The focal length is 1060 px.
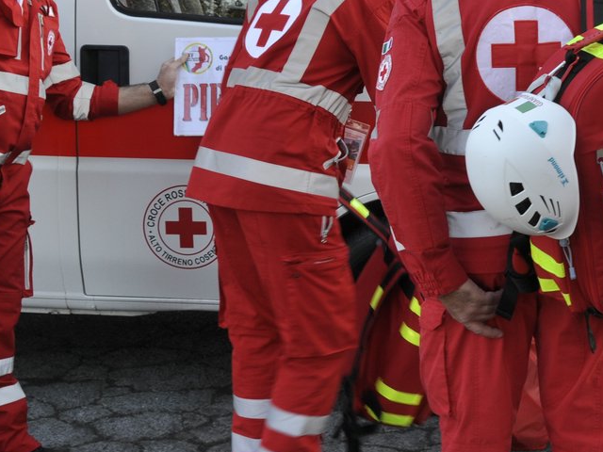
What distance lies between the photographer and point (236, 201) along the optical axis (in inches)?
134

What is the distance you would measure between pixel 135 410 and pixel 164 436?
1.08 feet

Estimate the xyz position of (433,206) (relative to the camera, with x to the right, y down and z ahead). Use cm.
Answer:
(31, -4, 250)

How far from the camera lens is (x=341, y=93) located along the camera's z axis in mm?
3445

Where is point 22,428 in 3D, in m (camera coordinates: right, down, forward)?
(-1.00, 0.73, 4.19)

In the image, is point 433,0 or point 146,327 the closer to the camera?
point 433,0

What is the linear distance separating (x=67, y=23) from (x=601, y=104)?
2969 millimetres

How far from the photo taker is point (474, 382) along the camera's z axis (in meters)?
2.58

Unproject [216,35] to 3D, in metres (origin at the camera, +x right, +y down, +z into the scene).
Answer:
(-0.35, -0.79, 4.48)

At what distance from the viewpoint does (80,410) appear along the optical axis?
4.81 metres

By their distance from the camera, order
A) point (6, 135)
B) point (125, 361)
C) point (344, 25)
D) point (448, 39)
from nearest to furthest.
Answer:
point (448, 39) < point (344, 25) < point (6, 135) < point (125, 361)

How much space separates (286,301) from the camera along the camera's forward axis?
345 centimetres

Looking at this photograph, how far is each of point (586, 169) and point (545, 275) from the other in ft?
0.95

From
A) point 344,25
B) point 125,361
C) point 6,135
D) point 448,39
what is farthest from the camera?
point 125,361

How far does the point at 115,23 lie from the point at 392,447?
2.09 metres

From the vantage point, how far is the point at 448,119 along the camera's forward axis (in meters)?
2.63

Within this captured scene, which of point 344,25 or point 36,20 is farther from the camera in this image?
point 36,20

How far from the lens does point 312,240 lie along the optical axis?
3.45m

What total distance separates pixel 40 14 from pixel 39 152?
2.78ft

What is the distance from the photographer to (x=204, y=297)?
184 inches

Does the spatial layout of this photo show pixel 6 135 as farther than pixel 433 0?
Yes

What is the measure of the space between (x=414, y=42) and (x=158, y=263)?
235 centimetres

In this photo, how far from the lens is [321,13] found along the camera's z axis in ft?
10.8
